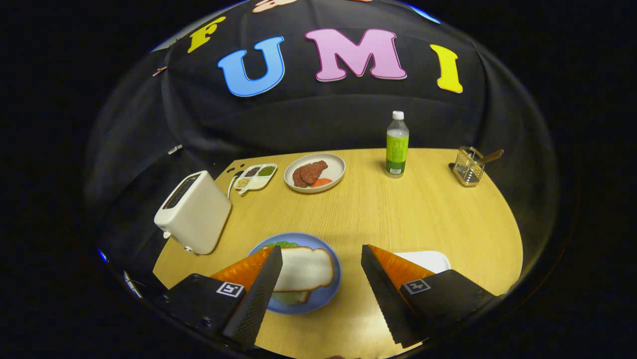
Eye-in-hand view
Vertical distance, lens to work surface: 12.3in
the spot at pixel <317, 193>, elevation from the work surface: 0.0in
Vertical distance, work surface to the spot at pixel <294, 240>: 0.7in
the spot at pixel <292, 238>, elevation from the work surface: 0.9in
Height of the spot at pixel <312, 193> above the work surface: 0.0in
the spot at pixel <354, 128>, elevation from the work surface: 3.5in
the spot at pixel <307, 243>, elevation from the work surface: 0.7in
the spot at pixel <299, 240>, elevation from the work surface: 0.7in
